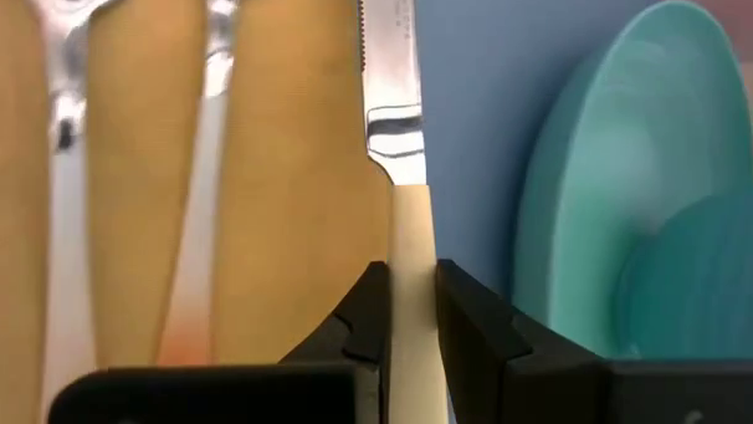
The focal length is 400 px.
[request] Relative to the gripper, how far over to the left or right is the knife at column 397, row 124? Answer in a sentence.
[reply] It comes to 0.003 meters left.
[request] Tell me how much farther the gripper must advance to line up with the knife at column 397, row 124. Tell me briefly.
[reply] 0.010 meters in the pointing direction.
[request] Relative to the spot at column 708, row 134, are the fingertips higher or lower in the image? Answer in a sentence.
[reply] The fingertips are lower in the image.
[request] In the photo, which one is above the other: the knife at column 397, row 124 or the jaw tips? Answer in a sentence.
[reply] In the photo, the knife at column 397, row 124 is above the jaw tips.
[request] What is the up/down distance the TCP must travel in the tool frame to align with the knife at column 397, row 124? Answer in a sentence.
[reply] Shift 0.039 meters up to line up.
